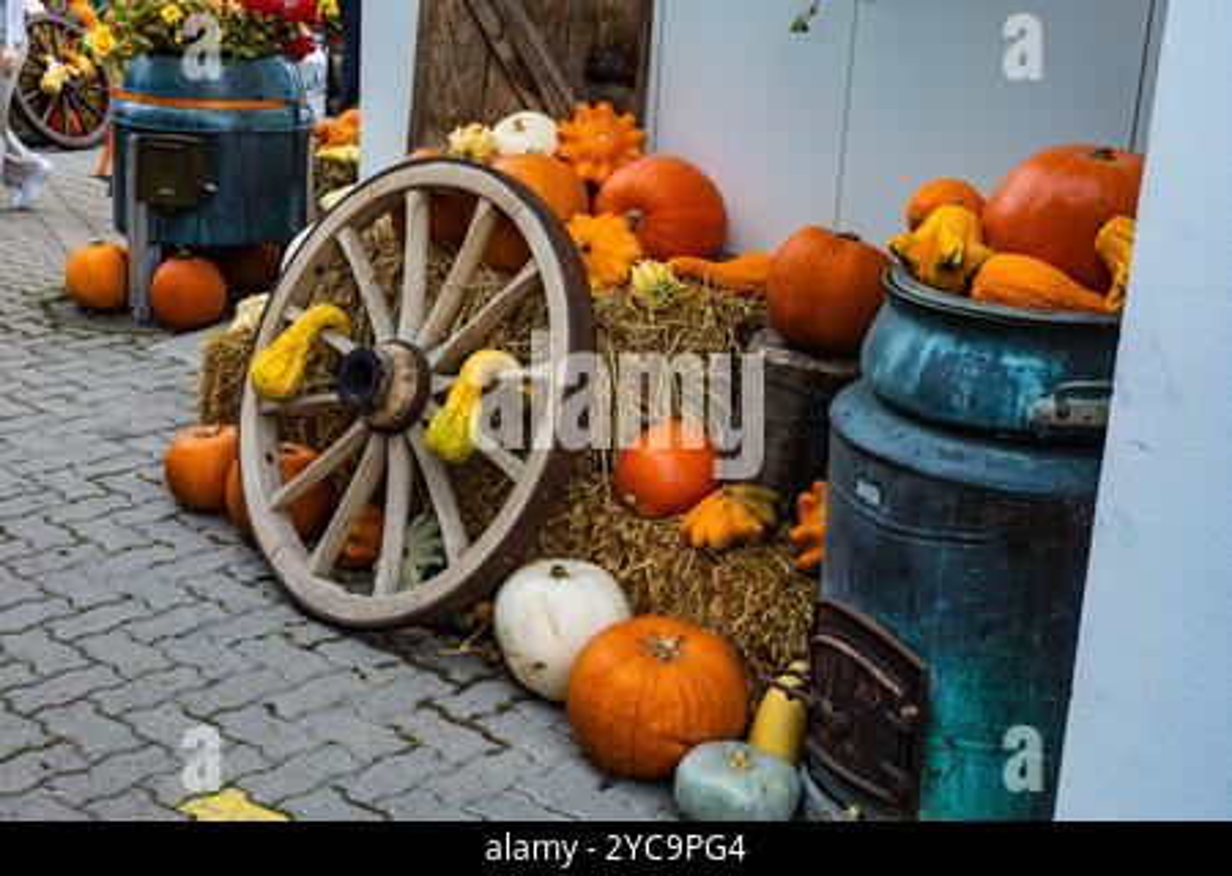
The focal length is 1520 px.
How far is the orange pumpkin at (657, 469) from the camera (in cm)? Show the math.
Opposite edges: (612, 469), (715, 469)
Actual span ≈ 29.2 cm
Span in the image = 715 - 612 = 103 px
Distance from the camera = focal length * actual span / span in the image = 1520 * 29.2 / 103 = 430.9 cm
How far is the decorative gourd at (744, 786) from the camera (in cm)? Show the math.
Opposite edges: (672, 780), (800, 780)
Actual span ≈ 28.7 cm
Span in the image = 800 - 672 = 128 px
Distance from the camera = focal length * actual span / span in the image = 1520 * 28.7 / 128 = 340.8 cm
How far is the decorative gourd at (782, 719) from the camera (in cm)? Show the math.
Opposite edges: (801, 660), (788, 763)
Actual span ≈ 25.0 cm
Span in the image = sqrt((801 - 788)^2 + (763 - 660)^2) = 104 px
Distance from the camera = focal length * actual span / span in the image = 1520 * 25.0 / 104 = 365.4 cm
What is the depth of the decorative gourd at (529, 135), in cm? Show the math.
Opposite edges: (491, 132), (558, 132)
Actual span ≈ 22.9 cm
Span in the image = 558 - 491 = 67 px
Distance from the camera = focal length * actual span / span in the image = 1520 * 22.9 / 67 = 519.5 cm
